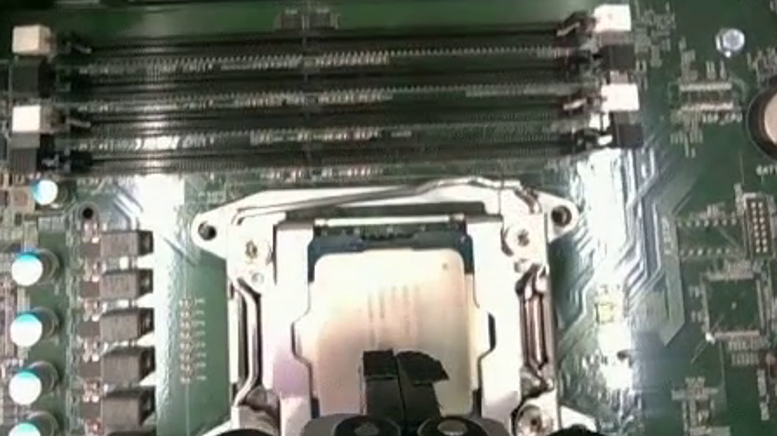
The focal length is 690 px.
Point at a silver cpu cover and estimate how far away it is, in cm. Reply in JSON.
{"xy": [393, 296], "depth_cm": 17.4}
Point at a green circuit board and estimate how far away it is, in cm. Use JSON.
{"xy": [722, 268], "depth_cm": 18.5}
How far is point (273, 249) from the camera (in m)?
0.178
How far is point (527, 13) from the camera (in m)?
0.191
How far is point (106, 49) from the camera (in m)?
0.186
